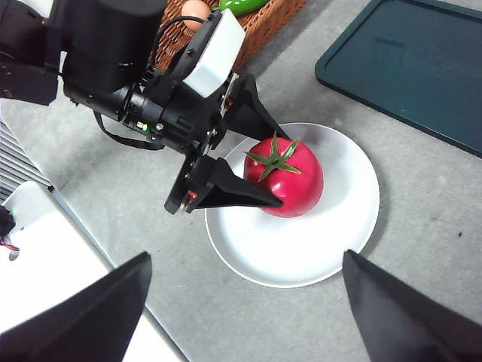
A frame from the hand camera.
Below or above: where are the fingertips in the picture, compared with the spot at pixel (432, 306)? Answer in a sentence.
The fingertips appear above the spot at pixel (432, 306) in the picture.

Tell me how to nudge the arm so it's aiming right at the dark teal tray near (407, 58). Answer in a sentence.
In the wrist camera view, aligning the jaws with the dark teal tray near (407, 58) takes a move of 18.7 cm right and 6.0 cm up.

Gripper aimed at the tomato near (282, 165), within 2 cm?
no

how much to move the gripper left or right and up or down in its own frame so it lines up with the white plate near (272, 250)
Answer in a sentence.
The in-plane displacement from the gripper axis to the white plate near (272, 250) amounts to 2.6 cm right and 12.4 cm down.

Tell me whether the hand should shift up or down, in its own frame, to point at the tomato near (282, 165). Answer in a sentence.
In the gripper frame, the vertical direction toward the tomato near (282, 165) is down.

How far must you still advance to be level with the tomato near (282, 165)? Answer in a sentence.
The approach depth from the fingertips to the tomato near (282, 165) is about 17.8 cm.

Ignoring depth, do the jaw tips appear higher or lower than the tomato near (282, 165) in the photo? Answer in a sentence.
In the photo, the jaw tips appear lower than the tomato near (282, 165).

